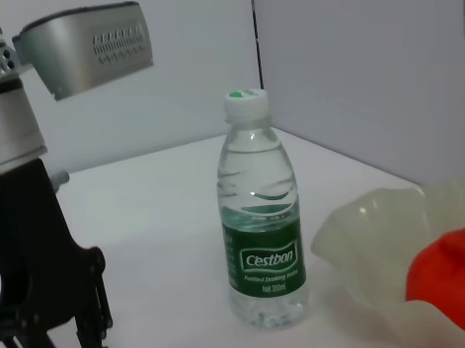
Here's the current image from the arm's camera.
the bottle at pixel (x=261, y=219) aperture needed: 5.8 centimetres
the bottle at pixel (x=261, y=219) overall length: 18.0 centimetres
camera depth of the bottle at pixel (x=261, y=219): 43.3 centimetres
